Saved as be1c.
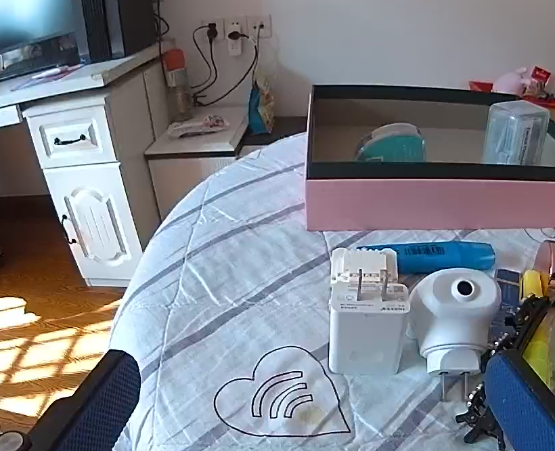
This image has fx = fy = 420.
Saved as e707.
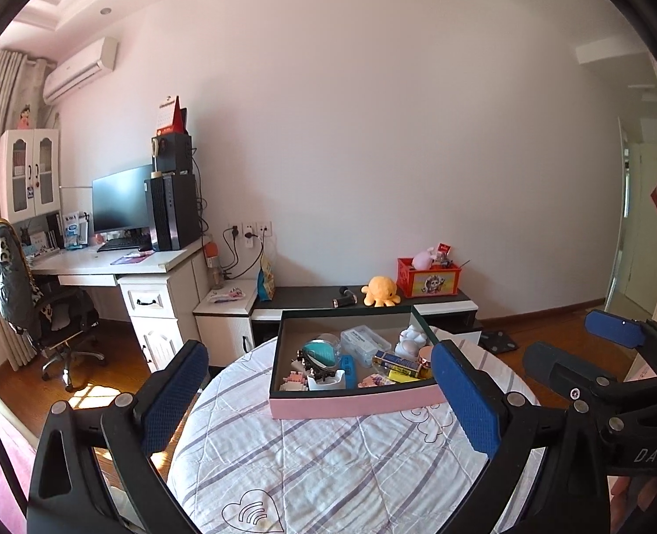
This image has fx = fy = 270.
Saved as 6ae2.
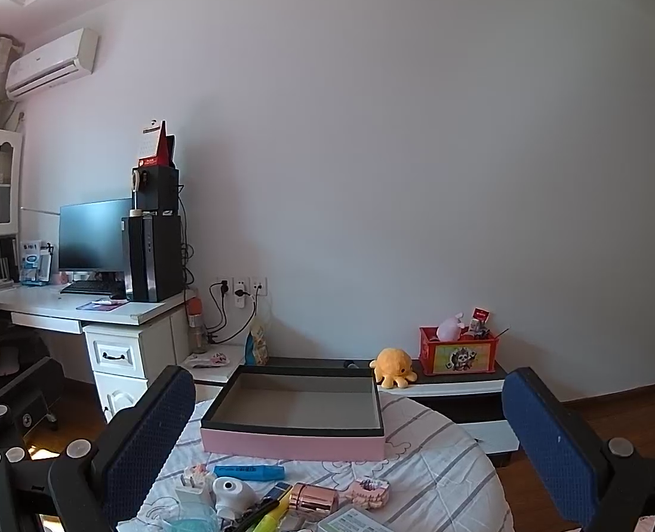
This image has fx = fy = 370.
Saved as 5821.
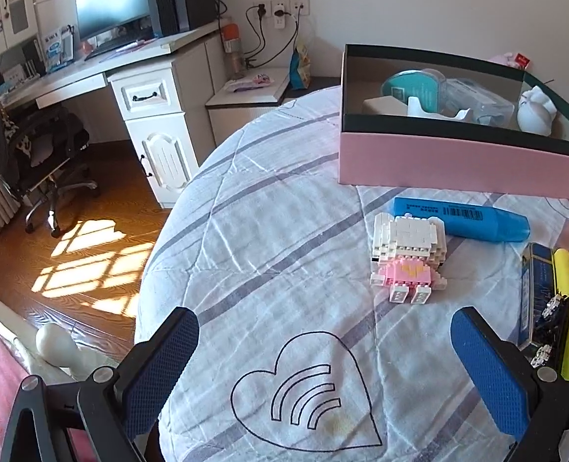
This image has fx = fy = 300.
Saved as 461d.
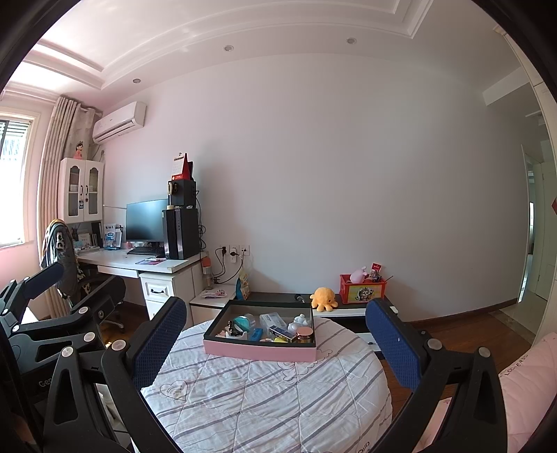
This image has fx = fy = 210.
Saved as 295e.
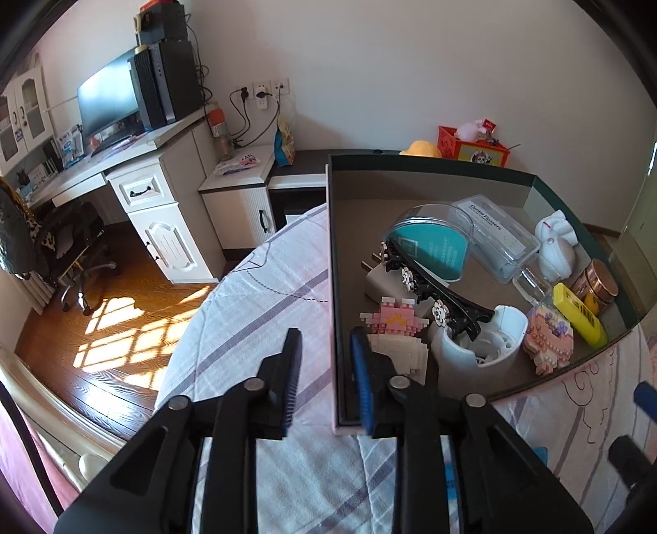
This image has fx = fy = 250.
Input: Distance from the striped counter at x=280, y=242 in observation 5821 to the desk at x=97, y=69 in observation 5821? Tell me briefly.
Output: roughly 116.9 cm
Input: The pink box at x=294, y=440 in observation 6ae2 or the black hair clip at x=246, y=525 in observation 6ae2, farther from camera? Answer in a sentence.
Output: The pink box is further.
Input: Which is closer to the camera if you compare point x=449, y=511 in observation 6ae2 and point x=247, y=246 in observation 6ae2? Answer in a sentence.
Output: Pretty sure it's point x=449, y=511 in observation 6ae2.
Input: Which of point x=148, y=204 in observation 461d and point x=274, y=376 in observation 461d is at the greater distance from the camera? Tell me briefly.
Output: Probably point x=148, y=204 in observation 461d.
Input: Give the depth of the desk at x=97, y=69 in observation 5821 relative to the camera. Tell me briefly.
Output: Estimated at 87.7 cm.
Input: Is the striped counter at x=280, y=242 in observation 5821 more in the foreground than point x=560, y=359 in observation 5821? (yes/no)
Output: no
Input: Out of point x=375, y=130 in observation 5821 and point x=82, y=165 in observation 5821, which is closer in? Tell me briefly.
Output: Point x=375, y=130 in observation 5821.
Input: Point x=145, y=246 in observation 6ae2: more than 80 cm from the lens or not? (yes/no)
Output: yes
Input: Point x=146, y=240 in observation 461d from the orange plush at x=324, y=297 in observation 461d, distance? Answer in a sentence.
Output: My estimate is 155.4 cm.
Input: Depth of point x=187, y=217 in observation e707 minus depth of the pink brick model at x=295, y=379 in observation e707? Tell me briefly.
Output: 85.3 cm more distance.
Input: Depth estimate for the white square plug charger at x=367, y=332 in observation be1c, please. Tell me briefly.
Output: Somewhere near 19.9 cm.
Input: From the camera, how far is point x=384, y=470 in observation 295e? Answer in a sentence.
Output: I'd estimate 10.8 cm.
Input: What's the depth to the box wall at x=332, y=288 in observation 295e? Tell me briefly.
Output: Approximately 13.1 cm.
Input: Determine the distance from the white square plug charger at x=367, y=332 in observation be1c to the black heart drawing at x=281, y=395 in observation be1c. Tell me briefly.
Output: Close to 5.6 cm.
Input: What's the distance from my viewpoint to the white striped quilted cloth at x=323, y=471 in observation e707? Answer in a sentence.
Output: The camera is 26.1 cm from the white striped quilted cloth at x=323, y=471 in observation e707.
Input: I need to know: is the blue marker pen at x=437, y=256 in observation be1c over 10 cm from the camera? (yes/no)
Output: yes
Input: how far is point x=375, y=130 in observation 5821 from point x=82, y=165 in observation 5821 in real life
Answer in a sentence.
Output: I'd say 200.0 cm.
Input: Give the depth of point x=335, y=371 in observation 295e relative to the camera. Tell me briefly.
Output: Approximately 10.4 cm.
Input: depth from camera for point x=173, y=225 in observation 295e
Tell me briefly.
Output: 87.2 cm or so.
